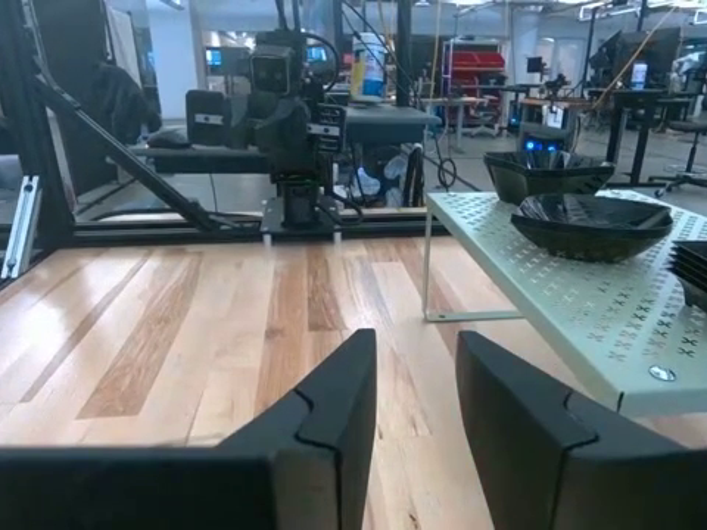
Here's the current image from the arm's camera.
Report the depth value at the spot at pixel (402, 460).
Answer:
320 mm from the camera.
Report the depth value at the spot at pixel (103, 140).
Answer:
673 mm from the camera.
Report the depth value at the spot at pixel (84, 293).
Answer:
570 mm from the camera.
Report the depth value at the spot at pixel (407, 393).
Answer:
388 mm from the camera.
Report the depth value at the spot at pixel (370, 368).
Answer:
85 mm from the camera.
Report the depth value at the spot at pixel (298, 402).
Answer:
70 mm from the camera.
